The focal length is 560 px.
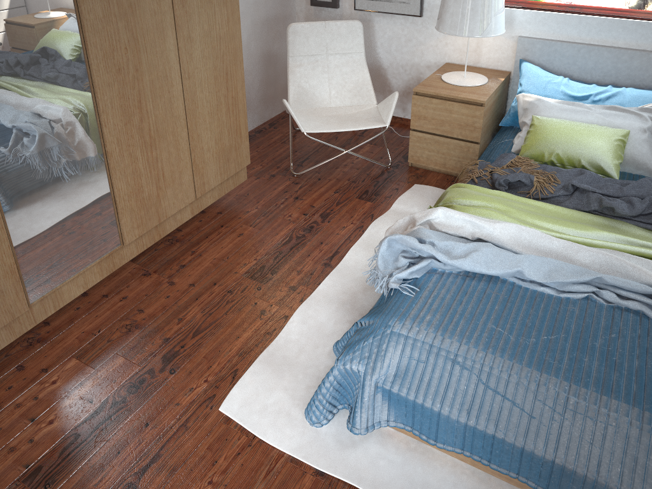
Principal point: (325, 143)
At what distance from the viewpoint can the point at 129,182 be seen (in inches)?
90.2

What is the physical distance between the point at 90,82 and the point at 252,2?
1874 mm

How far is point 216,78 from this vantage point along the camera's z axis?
2.63 metres

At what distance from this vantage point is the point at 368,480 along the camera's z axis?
5.35 ft

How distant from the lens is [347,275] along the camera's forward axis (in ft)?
8.12

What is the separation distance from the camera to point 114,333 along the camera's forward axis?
7.20ft

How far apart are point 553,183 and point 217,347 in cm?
160

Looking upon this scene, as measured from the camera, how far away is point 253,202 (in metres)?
3.10

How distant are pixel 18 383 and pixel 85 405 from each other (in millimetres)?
291

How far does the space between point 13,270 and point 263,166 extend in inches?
69.1

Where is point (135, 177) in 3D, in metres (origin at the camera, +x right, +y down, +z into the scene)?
(-0.79, 0.14, 2.31)

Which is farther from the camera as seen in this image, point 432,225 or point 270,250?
point 270,250

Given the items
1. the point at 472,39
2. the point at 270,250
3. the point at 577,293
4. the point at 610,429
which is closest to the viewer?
the point at 610,429

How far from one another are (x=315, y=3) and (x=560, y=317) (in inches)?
113

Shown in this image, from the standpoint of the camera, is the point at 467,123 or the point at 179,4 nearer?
the point at 179,4

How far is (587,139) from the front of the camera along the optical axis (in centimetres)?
272

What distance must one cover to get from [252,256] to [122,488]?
1.15 metres

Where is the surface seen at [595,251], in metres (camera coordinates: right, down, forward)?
(0.98, 0.39, 2.02)

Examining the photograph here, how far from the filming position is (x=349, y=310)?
7.41 feet

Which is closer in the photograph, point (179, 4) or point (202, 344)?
point (202, 344)

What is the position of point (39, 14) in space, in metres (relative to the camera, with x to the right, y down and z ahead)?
(-0.94, -0.42, 1.81)

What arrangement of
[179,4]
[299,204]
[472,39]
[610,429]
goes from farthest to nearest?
[472,39]
[299,204]
[179,4]
[610,429]

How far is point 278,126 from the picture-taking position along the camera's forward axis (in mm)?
4077
